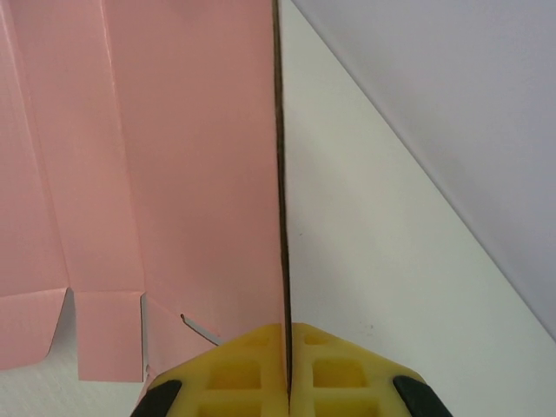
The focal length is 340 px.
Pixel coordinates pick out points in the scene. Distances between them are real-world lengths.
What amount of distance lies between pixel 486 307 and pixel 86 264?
459 mm

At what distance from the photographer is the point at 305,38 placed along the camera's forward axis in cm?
47.1

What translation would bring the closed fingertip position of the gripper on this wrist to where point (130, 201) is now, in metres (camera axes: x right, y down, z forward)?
(-0.065, -0.039, 0.051)

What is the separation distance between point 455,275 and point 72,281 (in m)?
0.42

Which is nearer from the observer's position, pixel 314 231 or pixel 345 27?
pixel 314 231

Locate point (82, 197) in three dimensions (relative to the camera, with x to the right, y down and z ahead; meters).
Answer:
(-0.084, -0.004, 0.144)

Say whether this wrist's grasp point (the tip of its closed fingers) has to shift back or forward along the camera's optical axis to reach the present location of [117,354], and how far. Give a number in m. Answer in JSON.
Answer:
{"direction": "forward", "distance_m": 0.050}

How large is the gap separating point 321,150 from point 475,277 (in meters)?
0.27

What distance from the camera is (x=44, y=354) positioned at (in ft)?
0.43

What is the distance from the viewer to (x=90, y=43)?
0.422 ft

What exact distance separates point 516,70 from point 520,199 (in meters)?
0.16

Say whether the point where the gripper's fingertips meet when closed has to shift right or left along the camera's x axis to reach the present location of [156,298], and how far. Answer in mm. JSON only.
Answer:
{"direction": "left", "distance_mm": 57}

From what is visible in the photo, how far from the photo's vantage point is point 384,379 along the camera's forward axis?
6.3 cm

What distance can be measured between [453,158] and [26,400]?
1.673ft

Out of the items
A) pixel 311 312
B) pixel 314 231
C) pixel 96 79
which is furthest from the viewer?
pixel 314 231

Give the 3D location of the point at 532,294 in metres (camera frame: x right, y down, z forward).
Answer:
(0.365, 0.124, 0.484)

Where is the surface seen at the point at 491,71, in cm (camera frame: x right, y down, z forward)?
(25.4, -16.4, 40.3)

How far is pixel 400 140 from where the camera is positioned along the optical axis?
1.656 feet

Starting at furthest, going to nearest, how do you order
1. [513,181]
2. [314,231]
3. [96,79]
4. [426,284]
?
[513,181], [426,284], [314,231], [96,79]

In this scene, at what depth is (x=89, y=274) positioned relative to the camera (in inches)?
5.90

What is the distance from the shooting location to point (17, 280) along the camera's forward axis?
141 millimetres

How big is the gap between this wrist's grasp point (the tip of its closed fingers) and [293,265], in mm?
208

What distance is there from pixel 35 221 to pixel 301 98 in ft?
1.08

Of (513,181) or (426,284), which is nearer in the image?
(426,284)

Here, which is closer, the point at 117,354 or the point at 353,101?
the point at 117,354

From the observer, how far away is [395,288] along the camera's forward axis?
356mm

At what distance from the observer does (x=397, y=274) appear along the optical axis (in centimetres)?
36.6
